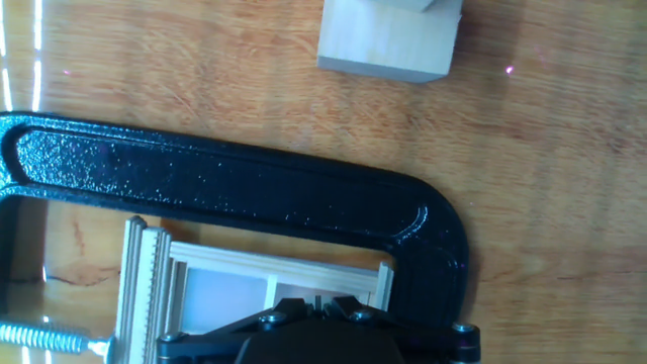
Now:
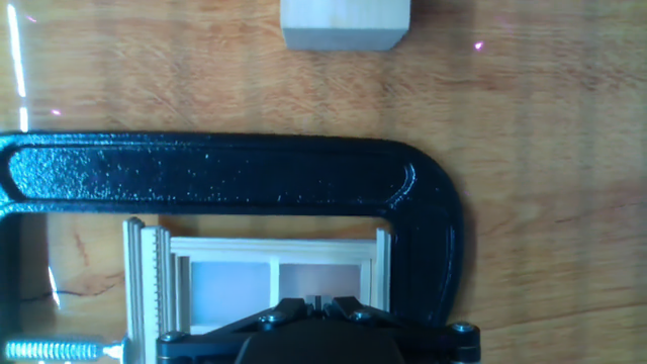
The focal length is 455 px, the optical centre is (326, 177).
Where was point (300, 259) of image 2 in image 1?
[299, 281]
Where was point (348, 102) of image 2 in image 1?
[370, 129]
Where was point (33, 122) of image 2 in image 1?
[46, 104]
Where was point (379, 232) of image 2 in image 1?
[382, 266]
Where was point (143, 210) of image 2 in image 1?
[147, 211]
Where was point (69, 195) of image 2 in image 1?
[73, 184]
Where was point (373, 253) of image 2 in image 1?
[373, 286]
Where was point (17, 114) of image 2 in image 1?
[31, 94]
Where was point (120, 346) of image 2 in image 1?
[106, 343]
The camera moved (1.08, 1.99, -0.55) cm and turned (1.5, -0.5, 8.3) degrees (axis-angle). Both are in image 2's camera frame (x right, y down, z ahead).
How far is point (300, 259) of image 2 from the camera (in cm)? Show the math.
In image 1: (299, 281)
Lens distortion: small
Without the rotation = (299, 281) rotated by (-1.5, 0.5, -8.3) degrees = (319, 296)
Parallax in y = 296 - 259 = 37 px
Pixels from centre = 296 - 177 = 119 px
Depth = (focal length · move down - pixels from centre · move ahead) / parallax = (455 · 1.99 - 119 · (-0.55)) / 37 = (905.45 - (-65.45)) / 37 = 970.9 / 37 = 26.2 cm
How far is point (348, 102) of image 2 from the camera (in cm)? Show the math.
In image 1: (370, 129)
Lens distortion: small
Without the rotation = (370, 129) rotated by (-1.5, 0.5, -8.3) degrees = (367, 135)
Parallax in y = 135 - 102 = 33 px
Pixels from centre = 135 - 177 = -42 px
Depth = (focal length · move down - pixels from centre · move ahead) / parallax = (455 · 1.99 - (-42) · (-0.55)) / 33 = (905.45 - 23.1) / 33 = 882.35 / 33 = 26.7 cm
